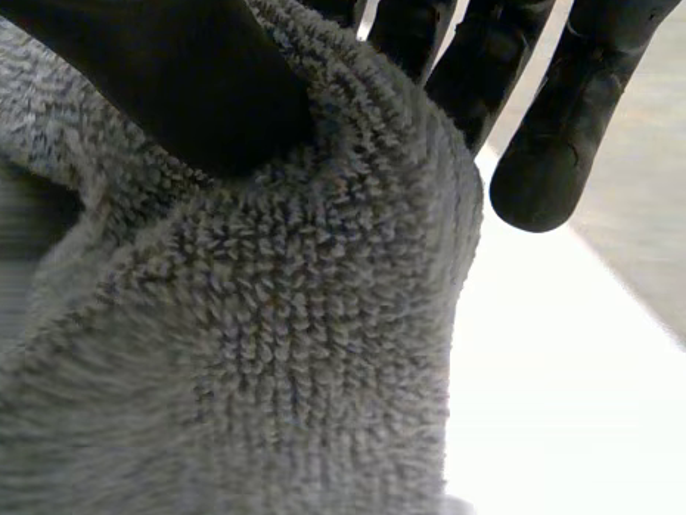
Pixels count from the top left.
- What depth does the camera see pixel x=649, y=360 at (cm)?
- Pixel x=649, y=360 sits about 47.7 cm away.
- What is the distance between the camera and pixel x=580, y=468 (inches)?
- I'd say 14.0 in.
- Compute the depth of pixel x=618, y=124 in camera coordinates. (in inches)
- Pixel x=618, y=124 sits about 22.3 in away.
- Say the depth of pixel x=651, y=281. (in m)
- 0.547 m from the camera.
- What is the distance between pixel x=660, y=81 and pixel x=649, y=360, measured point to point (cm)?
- Roughly 26.5 cm in a straight line.
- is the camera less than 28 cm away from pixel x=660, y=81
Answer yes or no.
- No.
